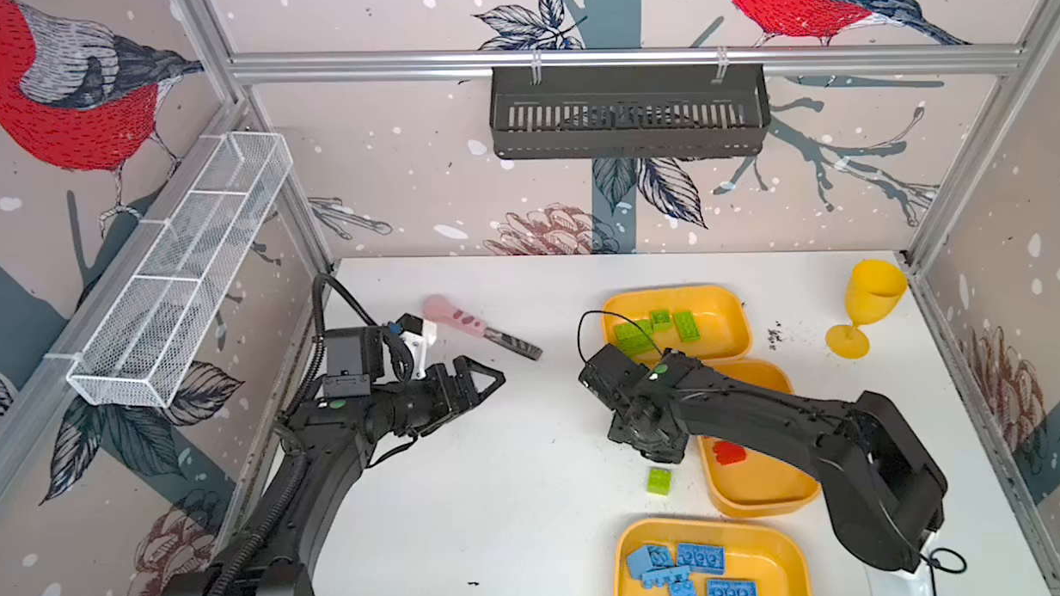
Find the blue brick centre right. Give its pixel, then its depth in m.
(725, 593), 0.813 m
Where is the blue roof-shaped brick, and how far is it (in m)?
(642, 559), 0.831 m
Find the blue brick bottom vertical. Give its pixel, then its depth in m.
(659, 577), 0.823 m
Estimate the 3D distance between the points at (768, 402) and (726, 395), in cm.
4.6
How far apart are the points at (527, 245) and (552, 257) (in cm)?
5.6
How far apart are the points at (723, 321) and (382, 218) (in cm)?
68.7
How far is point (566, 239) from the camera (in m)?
1.270
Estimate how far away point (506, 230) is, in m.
1.251
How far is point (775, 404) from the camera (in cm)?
59.0
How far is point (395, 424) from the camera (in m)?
0.724
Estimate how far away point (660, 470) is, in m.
0.935
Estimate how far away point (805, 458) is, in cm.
55.3
